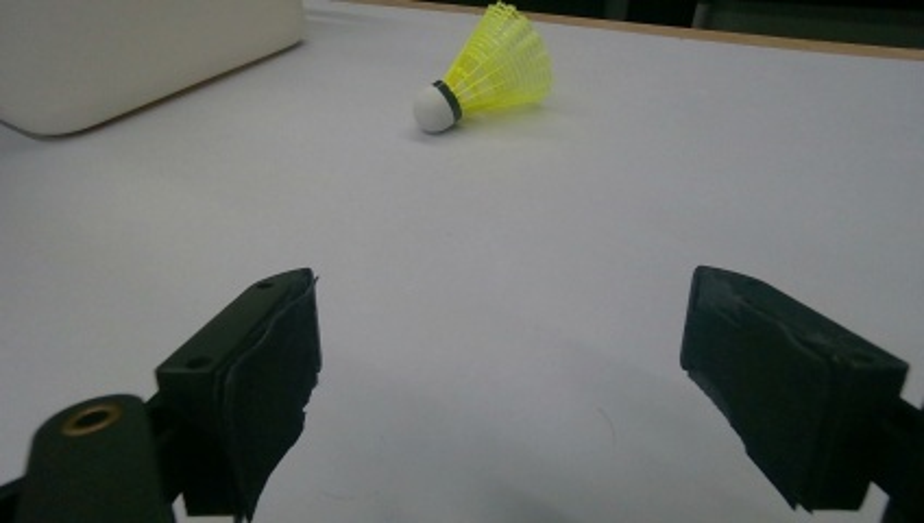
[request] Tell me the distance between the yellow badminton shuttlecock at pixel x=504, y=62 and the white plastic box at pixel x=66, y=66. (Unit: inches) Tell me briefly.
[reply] roughly 10.7 inches
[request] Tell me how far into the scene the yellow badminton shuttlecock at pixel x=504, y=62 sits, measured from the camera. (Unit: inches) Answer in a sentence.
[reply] Its depth is about 11.0 inches.
